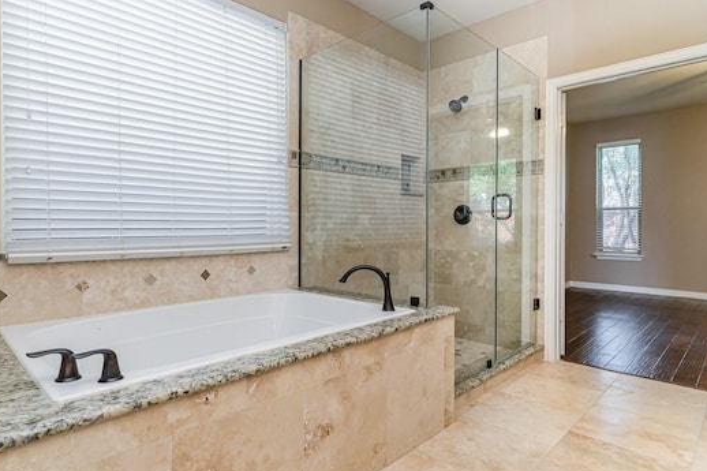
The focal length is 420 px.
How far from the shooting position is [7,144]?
154cm

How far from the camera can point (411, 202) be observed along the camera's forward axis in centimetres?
277

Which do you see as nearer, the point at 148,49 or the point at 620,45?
the point at 148,49

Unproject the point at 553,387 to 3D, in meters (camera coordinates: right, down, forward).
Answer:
(1.17, 0.89, 2.57)

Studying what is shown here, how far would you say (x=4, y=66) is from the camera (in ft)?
5.02

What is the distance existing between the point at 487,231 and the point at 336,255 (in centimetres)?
109

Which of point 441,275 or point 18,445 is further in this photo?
point 441,275

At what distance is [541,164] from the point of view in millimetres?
3053

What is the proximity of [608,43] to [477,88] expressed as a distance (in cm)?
82

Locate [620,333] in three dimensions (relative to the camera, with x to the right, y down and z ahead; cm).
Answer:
(227, 84, 376)

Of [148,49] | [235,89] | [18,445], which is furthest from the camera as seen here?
[235,89]

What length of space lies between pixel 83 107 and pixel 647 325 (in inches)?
187

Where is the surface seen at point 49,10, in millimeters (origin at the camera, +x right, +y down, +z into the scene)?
(-1238, -917, 1624)

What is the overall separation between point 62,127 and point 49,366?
103cm

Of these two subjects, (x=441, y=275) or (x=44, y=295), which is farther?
(x=441, y=275)

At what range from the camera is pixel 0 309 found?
5.09 feet

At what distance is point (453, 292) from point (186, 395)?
2.18 m

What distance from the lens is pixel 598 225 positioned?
6323mm

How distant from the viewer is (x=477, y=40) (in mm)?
2969

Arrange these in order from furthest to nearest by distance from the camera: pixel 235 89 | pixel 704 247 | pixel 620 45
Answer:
pixel 704 247, pixel 620 45, pixel 235 89

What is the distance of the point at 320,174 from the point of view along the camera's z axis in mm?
2732

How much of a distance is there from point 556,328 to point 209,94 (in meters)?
2.72

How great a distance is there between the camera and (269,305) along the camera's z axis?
2344 millimetres
